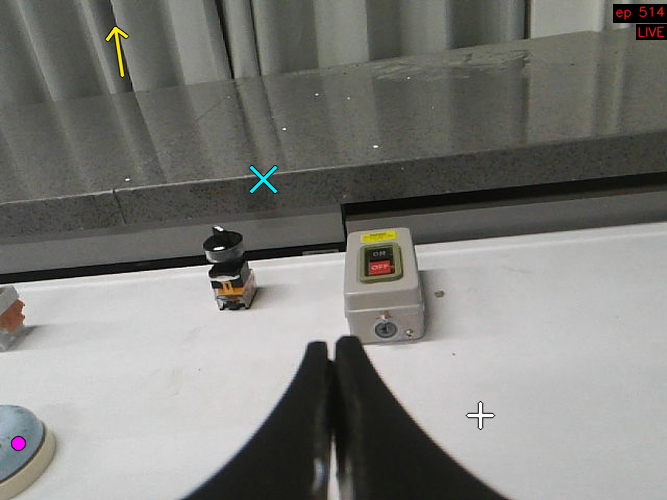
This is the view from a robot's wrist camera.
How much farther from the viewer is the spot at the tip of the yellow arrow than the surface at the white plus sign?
70.7 centimeters
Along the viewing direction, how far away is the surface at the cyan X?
49.2 centimeters
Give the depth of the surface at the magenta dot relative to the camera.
32.0 centimeters
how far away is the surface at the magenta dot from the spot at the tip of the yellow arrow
92.2 centimeters
